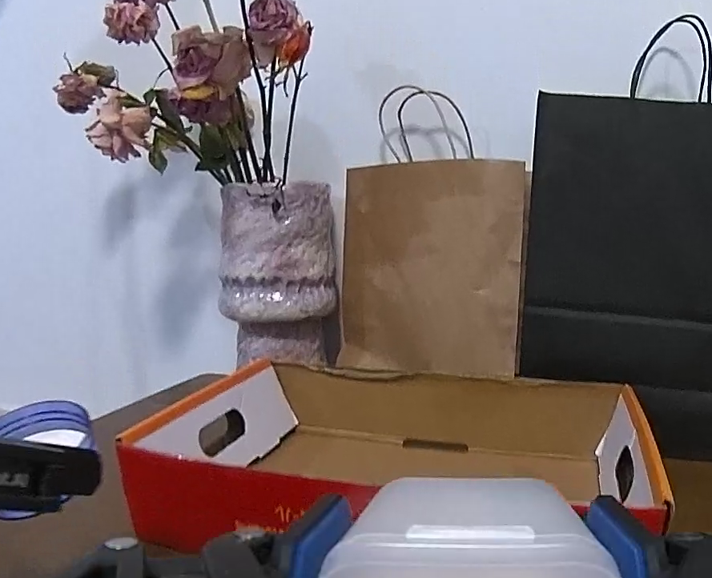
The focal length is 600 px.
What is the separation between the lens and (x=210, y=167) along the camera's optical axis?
64.7cm

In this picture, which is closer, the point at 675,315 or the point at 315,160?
the point at 675,315

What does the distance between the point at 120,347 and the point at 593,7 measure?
823 millimetres

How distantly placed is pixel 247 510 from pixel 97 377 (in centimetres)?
73.5

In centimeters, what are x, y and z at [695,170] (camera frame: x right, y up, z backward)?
(29.0, 11.3, -45.4)

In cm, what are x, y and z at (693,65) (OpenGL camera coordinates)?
(34.5, 25.4, -53.4)

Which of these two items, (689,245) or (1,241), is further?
(1,241)

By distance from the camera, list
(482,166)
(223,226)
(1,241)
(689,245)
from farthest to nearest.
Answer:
1. (1,241)
2. (223,226)
3. (482,166)
4. (689,245)

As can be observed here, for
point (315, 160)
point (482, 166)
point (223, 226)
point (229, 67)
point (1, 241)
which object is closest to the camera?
point (229, 67)

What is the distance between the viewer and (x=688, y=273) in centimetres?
46.0

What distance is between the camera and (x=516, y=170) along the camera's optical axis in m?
0.58

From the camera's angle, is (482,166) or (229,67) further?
(482,166)

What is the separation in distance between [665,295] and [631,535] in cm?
43.5

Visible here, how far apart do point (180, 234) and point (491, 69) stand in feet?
1.56

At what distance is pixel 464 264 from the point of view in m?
0.59

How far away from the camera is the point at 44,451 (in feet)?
0.52

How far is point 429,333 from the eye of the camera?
604 mm

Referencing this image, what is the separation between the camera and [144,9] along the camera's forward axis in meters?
0.61

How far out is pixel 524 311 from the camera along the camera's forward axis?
52.6 centimetres

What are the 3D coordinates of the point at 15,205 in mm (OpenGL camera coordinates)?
(-664, 178, -1011)

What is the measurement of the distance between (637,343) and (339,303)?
347 mm

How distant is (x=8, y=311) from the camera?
1055 mm

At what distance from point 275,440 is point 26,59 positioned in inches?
37.13
